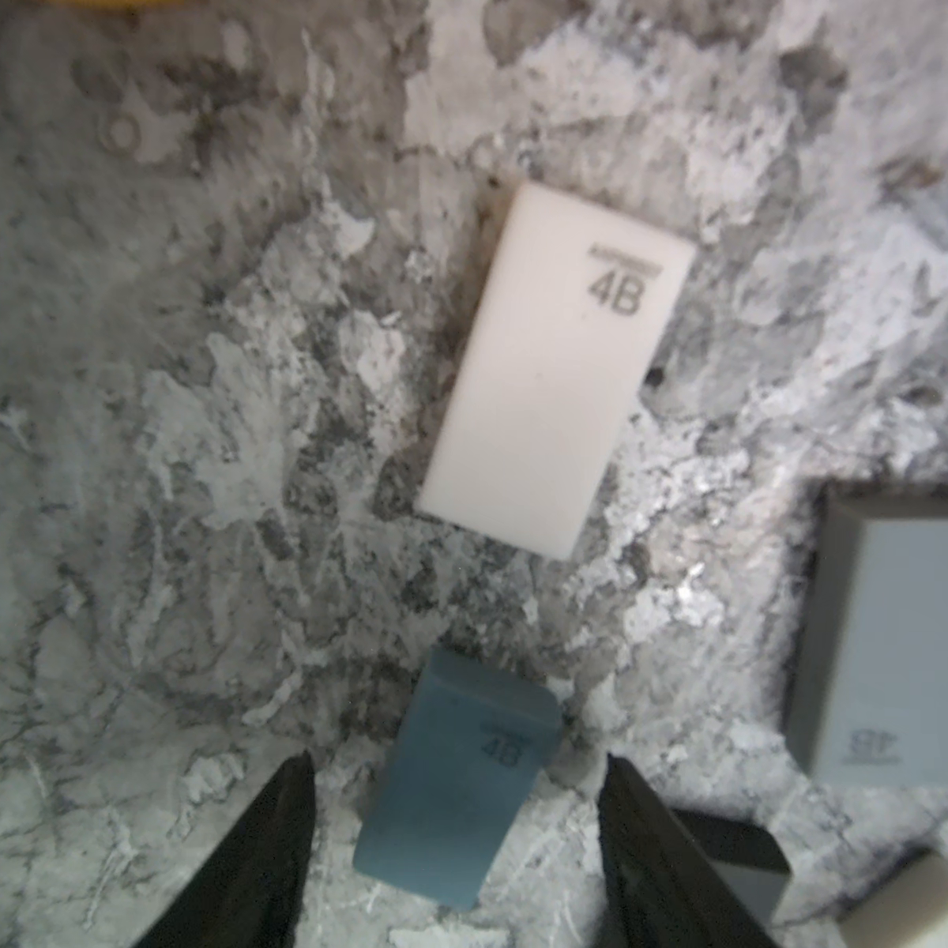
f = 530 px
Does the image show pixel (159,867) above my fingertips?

no

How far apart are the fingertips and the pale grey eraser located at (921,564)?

3.2 inches

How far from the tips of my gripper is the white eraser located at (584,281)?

3.2 inches

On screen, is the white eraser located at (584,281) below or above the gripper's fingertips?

above

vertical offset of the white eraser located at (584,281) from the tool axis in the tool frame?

up: 3.1 inches

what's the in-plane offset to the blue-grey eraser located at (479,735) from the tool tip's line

right: 0.2 inches / up: 0.5 inches

